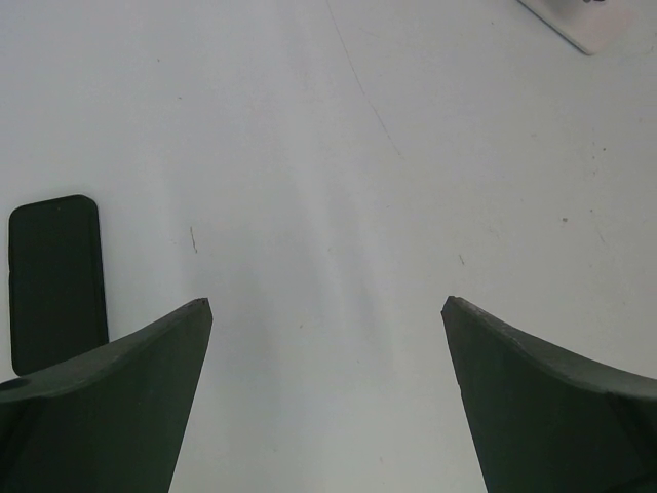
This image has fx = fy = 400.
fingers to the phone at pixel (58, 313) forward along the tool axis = 9.2 cm.
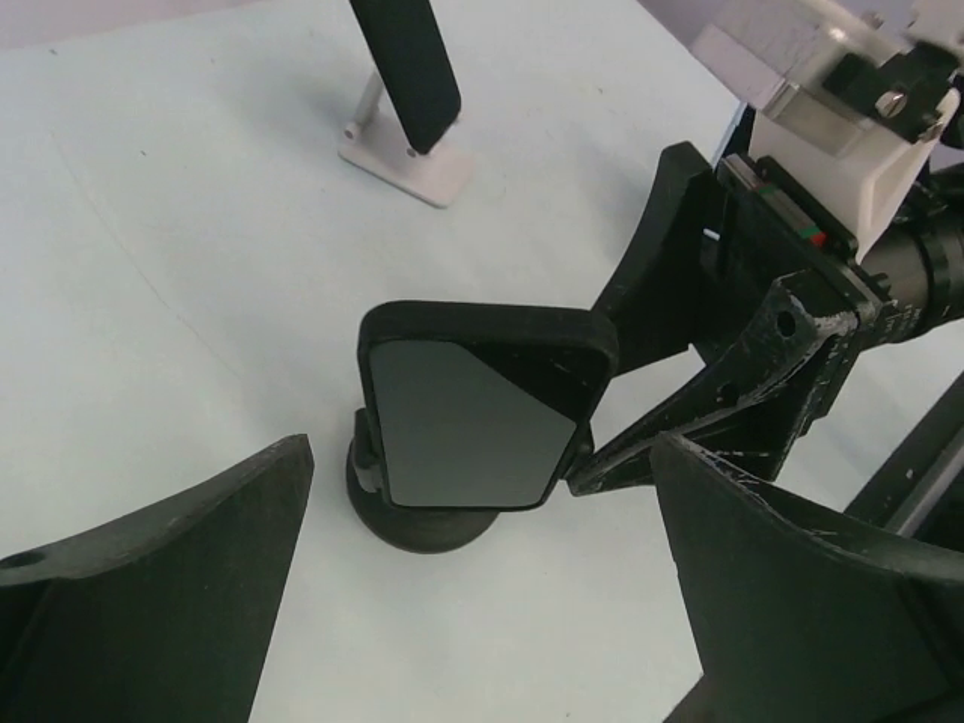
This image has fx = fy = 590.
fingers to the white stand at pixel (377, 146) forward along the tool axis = 40.1 cm.
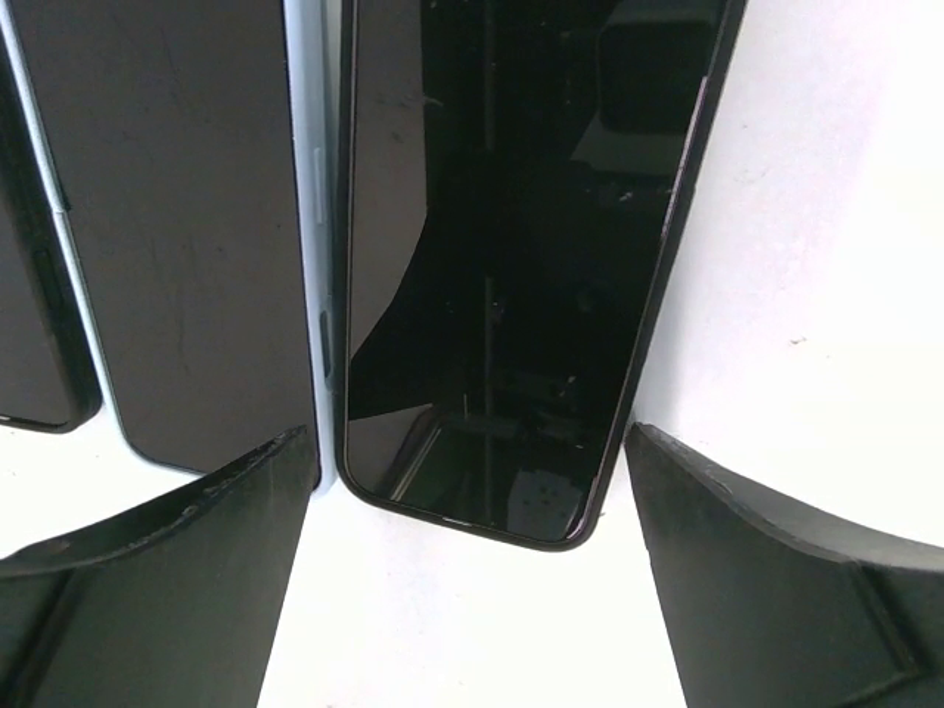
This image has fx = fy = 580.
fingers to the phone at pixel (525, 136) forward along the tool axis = 2.9 cm.
